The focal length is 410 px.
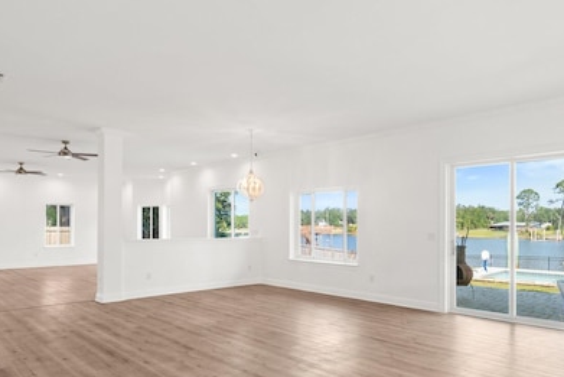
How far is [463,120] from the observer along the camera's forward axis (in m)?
6.13

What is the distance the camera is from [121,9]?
3204mm

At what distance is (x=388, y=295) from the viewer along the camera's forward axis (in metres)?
6.80

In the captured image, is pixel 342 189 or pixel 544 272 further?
pixel 342 189

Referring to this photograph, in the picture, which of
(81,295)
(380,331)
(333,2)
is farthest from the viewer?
(81,295)

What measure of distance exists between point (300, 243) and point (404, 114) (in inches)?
146

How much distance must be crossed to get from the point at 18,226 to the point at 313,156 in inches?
377

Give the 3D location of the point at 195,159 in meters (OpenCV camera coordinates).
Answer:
(-2.14, -0.67, 10.43)

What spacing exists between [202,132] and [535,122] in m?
5.06

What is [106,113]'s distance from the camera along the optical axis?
6.13 meters

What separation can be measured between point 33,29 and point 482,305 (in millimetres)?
6252

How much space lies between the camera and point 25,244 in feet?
41.0

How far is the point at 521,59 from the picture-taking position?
4012mm

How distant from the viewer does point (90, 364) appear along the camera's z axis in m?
3.86

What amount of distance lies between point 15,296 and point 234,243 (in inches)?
166

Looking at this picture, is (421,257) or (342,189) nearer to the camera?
(421,257)

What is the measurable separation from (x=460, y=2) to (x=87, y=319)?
5777mm

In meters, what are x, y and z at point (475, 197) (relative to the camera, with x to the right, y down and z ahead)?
(2.87, 0.15, 6.06)

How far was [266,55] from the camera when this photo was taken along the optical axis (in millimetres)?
3999

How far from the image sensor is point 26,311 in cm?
634

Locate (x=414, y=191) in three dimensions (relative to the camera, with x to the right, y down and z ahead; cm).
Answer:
(215, 7, 663)

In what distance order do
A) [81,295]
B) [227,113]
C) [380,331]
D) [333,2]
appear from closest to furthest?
[333,2]
[380,331]
[227,113]
[81,295]

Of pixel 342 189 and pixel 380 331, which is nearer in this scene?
pixel 380 331
